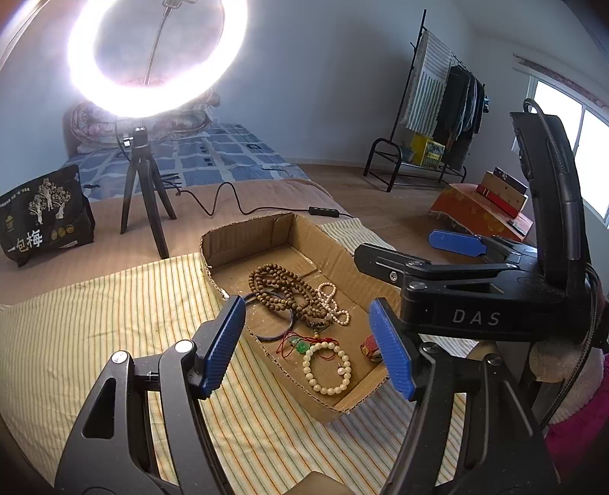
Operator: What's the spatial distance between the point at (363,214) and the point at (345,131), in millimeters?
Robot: roughly 969 mm
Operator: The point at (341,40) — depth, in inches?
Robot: The point at (341,40) sits about 51.7 in away.
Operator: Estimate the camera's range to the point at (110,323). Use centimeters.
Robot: About 20.1 cm.
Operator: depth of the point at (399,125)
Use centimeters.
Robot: It's about 166.7 cm away.
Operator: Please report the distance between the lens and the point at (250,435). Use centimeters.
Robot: 15.8 cm.
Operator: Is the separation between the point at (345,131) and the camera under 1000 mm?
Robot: no
